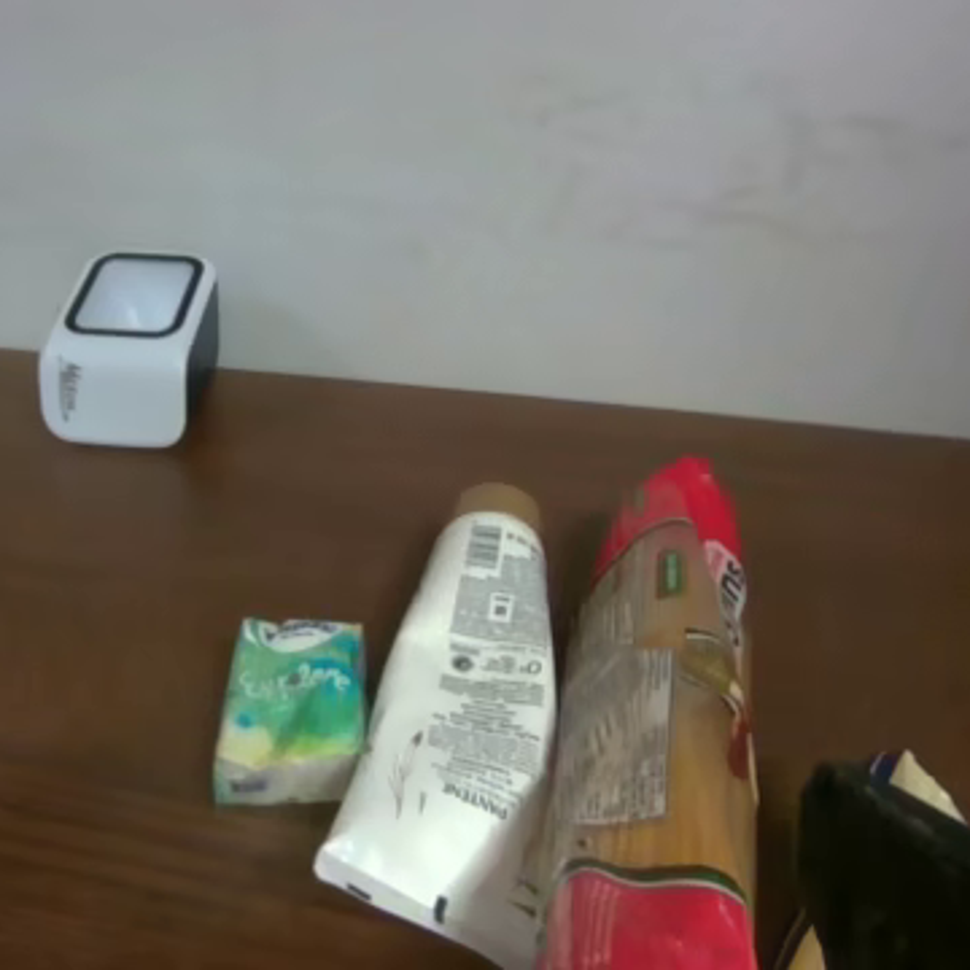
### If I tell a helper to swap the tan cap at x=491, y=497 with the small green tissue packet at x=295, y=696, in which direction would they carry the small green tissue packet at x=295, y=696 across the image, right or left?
right

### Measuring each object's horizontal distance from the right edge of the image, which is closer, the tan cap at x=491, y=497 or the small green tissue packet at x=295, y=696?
the tan cap

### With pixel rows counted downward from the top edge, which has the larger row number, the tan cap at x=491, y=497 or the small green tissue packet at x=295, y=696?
the small green tissue packet

